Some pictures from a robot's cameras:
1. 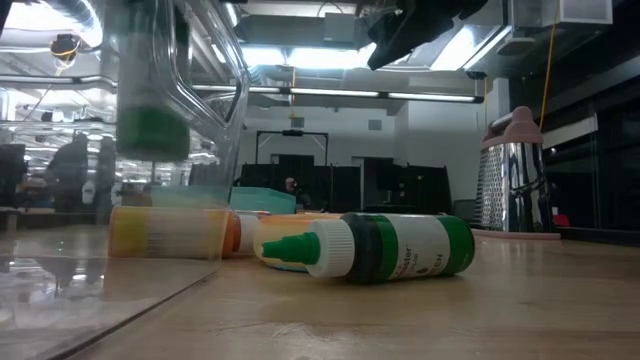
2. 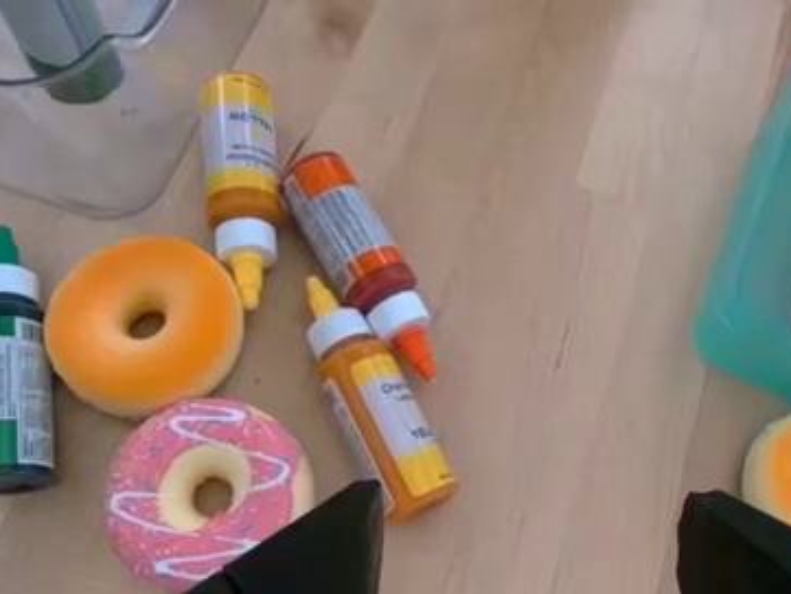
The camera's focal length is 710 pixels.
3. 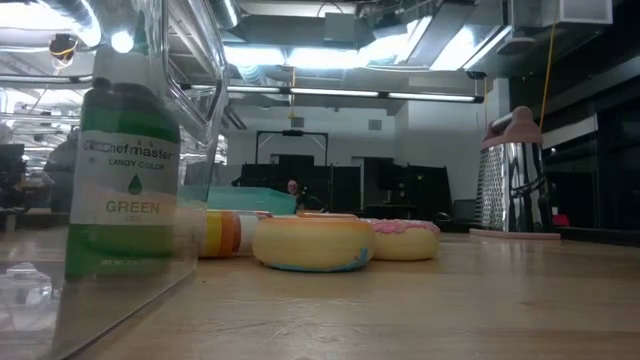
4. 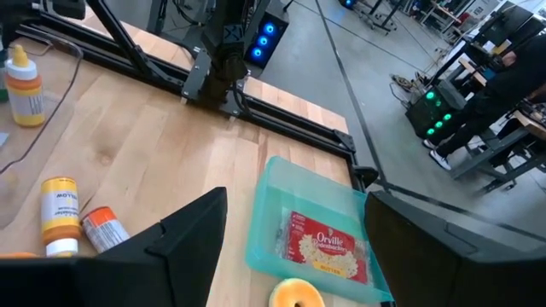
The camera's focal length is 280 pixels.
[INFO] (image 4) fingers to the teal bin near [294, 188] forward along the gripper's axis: 15.0 inches.
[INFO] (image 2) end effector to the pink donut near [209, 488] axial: 6.8 inches.
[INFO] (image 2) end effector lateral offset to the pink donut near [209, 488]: Left: 4.8 inches.
